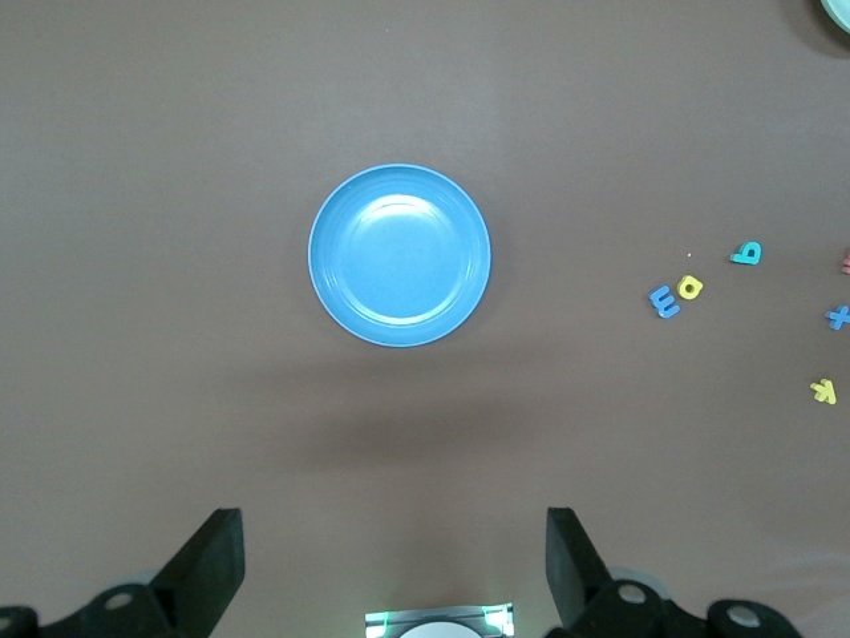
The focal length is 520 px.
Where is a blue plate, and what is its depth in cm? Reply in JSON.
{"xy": [400, 242], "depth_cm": 57.2}
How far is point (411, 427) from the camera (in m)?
0.618
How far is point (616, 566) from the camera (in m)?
0.665
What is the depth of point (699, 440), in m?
0.640
